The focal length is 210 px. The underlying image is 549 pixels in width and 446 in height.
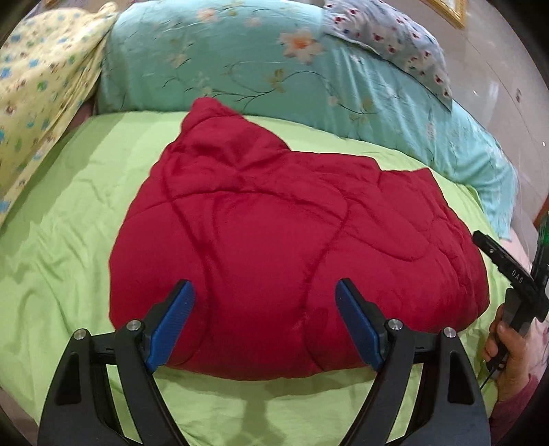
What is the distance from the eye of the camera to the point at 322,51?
383 mm

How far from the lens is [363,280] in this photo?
0.521 ft

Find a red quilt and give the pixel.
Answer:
(295, 247)

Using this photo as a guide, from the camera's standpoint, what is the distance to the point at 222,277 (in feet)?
0.442

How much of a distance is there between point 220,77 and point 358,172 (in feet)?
1.343

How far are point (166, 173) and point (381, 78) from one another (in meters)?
0.631

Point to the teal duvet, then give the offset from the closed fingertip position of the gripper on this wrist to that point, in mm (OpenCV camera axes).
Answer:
[240,62], offset (-59, -430, 271)

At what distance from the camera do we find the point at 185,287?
0.335 ft

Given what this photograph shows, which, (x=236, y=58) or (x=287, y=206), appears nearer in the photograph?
(x=287, y=206)

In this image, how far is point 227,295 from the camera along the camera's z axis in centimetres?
13.1

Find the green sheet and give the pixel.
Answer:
[68, 220]

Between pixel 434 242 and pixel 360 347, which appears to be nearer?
pixel 360 347

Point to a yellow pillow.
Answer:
(37, 89)

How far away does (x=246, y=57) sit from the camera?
15.52 inches

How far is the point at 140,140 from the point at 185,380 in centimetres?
45.7

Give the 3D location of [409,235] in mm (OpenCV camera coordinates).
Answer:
(172, 12, 210)

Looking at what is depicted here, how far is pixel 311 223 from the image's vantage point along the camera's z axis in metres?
0.186

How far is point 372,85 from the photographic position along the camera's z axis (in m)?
0.449

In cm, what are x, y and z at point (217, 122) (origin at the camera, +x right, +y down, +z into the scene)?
(-5.3, -11.2, 21.1)

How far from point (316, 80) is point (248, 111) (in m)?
0.199

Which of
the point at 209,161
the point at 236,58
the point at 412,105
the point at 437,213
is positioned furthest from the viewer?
the point at 412,105
